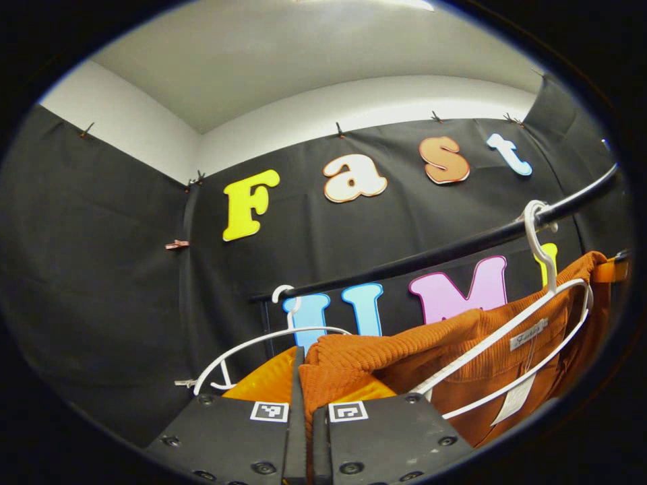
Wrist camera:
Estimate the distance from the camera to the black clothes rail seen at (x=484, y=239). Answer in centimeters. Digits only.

15.6

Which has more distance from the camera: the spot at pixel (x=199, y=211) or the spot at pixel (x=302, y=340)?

spot at pixel (x=199, y=211)

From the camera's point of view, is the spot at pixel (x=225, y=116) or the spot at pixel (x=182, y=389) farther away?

spot at pixel (x=225, y=116)

